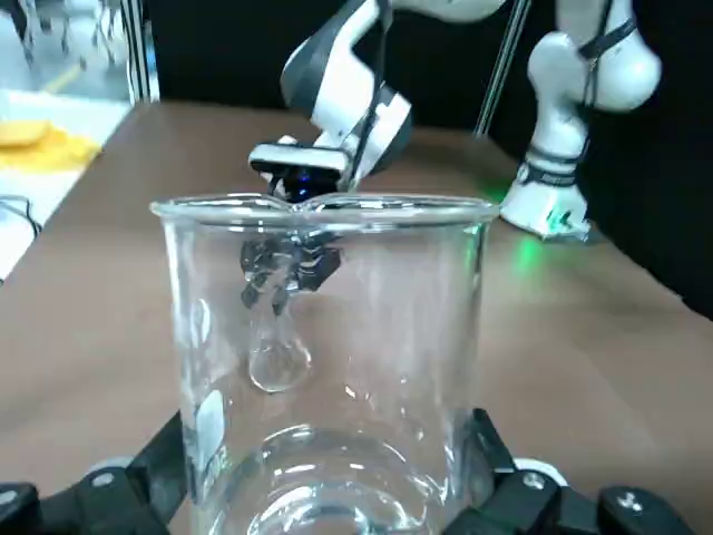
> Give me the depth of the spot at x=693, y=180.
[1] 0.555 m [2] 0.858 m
[2]
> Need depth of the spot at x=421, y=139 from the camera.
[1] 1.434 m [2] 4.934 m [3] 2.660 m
[1]
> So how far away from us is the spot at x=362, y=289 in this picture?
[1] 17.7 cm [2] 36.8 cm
[1]
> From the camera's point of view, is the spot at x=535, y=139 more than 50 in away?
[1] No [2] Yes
[1]
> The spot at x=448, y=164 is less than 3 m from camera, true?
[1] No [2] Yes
[2]
